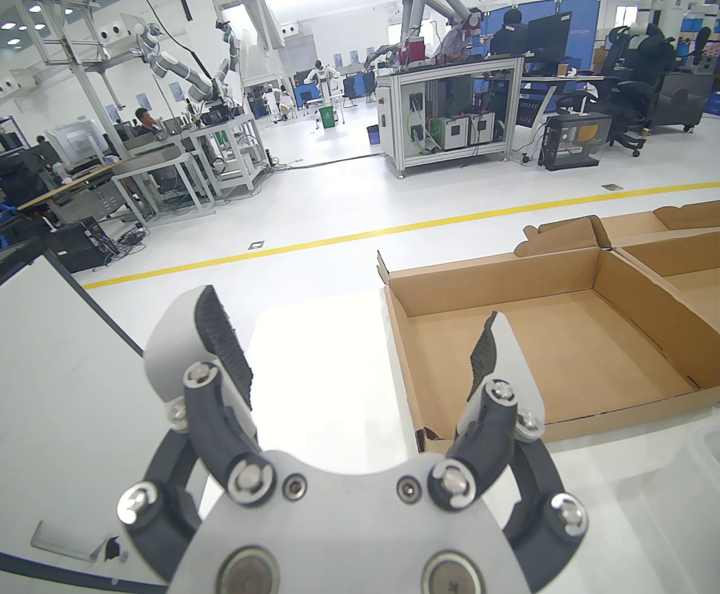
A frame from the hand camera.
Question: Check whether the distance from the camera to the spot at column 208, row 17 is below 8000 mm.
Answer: Yep

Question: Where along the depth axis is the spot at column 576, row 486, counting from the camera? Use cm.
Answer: 22.3 cm

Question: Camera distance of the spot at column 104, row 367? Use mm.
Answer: 461 mm

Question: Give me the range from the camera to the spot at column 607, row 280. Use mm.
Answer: 362 mm

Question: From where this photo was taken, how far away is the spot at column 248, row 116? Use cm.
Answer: 355.7 cm

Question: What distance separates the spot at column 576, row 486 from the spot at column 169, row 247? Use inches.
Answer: 123.7 in

